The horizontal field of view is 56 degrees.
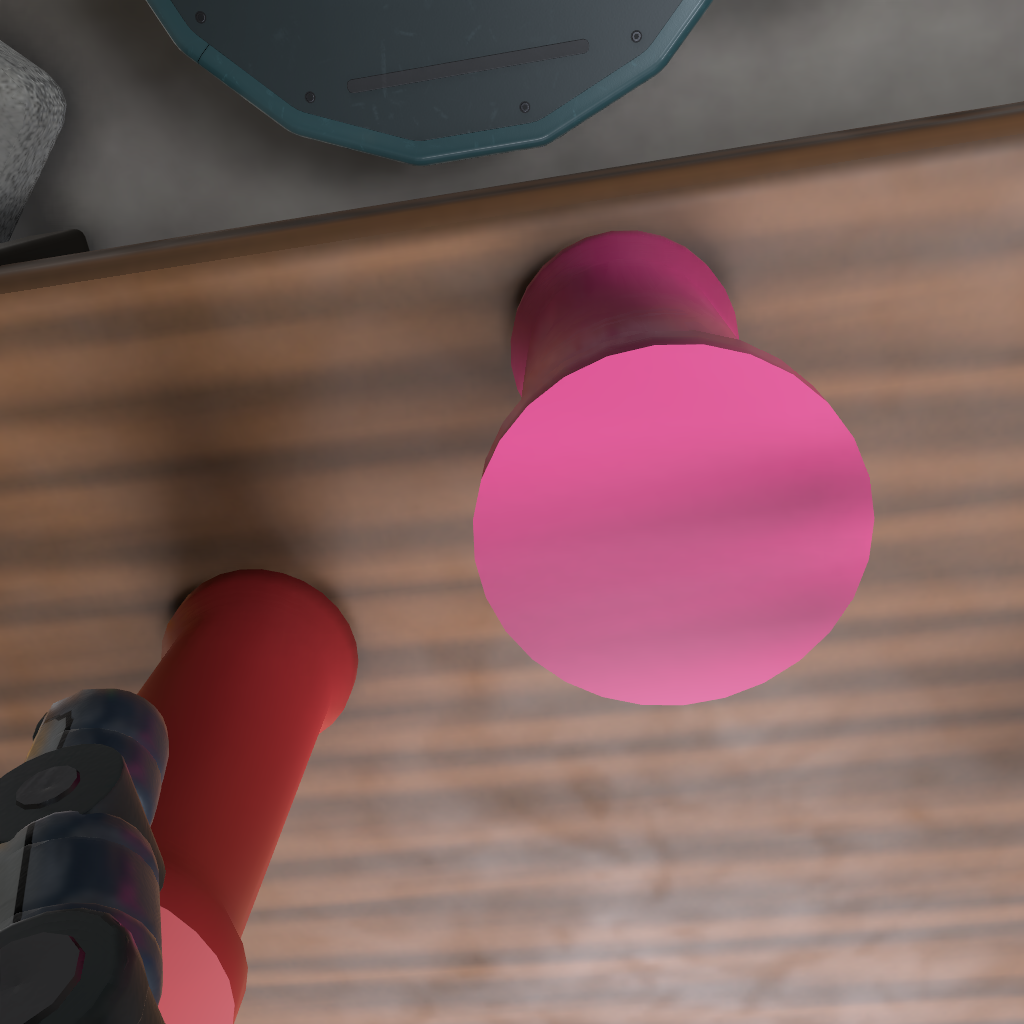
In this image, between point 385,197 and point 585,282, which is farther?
point 385,197

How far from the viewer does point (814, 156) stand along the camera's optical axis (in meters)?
0.25

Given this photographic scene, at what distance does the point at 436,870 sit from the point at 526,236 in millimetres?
227

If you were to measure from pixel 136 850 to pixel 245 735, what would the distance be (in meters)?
0.15

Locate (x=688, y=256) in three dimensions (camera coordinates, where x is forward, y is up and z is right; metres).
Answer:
(0.248, 0.066, 0.046)

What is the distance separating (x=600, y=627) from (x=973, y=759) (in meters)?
0.22

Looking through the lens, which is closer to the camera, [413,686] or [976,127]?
[976,127]

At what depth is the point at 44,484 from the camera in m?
0.29

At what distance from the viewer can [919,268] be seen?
256mm

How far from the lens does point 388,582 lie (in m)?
0.30

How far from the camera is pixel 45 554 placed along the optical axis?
11.95 inches

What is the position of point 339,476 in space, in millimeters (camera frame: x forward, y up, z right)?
(288, 11, -52)

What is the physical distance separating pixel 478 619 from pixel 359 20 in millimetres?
590

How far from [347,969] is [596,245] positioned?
0.947 ft

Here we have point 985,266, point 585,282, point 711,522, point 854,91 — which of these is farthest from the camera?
point 854,91

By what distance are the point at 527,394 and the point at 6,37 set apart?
41.90 inches

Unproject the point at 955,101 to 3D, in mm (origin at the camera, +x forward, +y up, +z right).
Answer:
(943, 406, 439)

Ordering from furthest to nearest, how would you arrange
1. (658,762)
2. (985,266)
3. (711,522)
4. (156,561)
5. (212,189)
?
1. (212,189)
2. (658,762)
3. (156,561)
4. (985,266)
5. (711,522)

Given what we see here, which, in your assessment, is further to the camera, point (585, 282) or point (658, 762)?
point (658, 762)

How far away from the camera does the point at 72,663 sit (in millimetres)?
320

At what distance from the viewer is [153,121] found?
0.98 m

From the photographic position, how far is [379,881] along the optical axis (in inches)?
13.84

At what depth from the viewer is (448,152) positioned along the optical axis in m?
0.76
